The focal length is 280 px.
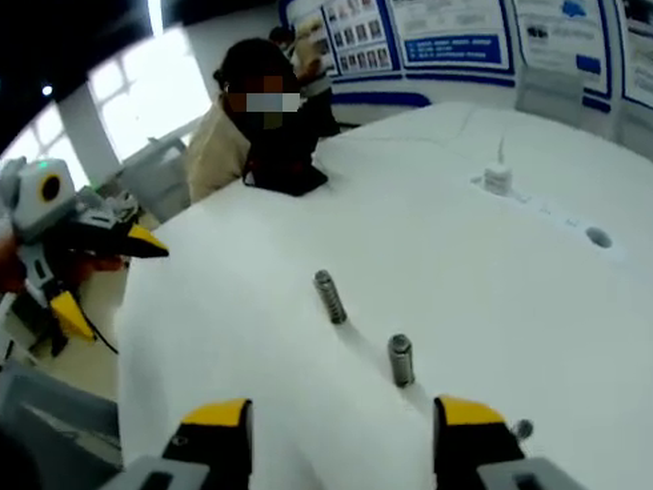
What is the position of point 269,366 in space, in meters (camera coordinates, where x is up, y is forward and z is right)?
(-0.108, 0.231, -0.052)

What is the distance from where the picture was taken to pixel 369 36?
2.342 meters

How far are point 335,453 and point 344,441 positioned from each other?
1.1cm

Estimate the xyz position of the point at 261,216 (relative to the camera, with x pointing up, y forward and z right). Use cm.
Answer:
(5.0, 47.3, -11.1)

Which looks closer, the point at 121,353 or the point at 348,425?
the point at 348,425

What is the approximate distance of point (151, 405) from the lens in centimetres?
21.9

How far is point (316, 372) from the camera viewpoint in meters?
0.216

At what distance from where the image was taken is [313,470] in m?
0.148

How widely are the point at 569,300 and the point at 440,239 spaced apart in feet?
0.536

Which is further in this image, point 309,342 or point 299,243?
point 299,243

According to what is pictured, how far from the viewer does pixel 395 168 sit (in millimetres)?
487

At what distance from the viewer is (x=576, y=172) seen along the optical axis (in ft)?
1.148

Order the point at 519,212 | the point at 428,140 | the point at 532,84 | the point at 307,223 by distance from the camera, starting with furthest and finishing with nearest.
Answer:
the point at 532,84, the point at 428,140, the point at 307,223, the point at 519,212

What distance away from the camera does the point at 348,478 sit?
0.453ft

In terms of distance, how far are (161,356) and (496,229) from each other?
42.8 cm

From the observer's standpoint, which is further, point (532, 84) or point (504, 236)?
point (532, 84)

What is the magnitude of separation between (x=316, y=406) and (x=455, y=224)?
0.854 feet

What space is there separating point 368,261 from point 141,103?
4356 millimetres

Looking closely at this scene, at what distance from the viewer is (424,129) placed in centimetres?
64.7

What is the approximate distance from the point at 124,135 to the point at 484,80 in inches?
171.22

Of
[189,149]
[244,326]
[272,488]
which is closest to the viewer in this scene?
[272,488]

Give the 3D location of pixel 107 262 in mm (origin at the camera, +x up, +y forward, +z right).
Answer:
(-12, 227, -231)

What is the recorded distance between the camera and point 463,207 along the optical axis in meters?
0.343
